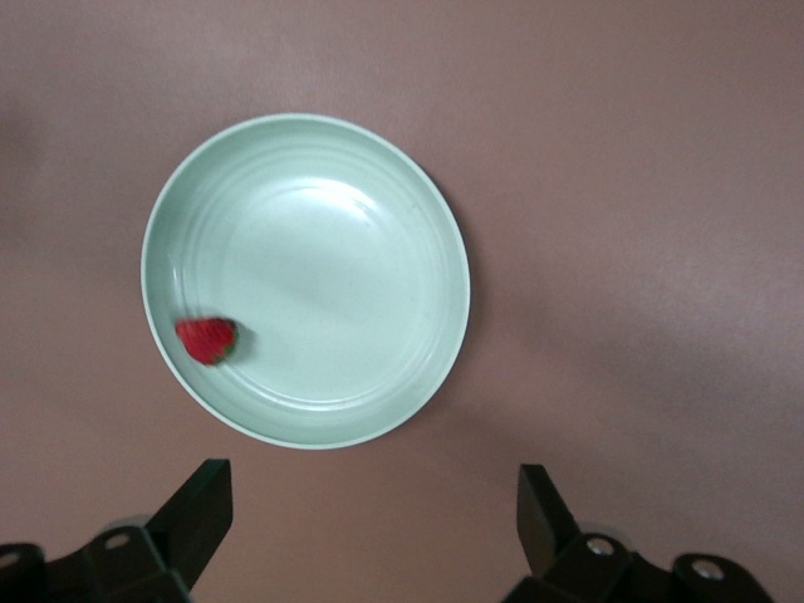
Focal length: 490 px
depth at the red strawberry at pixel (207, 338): 30.0 cm.
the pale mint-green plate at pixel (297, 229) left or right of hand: Left.
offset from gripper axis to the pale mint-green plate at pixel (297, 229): 5.7 cm left; 9.8 cm up.
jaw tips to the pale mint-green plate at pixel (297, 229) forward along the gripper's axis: 14.6 cm.
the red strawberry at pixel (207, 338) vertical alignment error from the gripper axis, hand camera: 3.1 cm up.
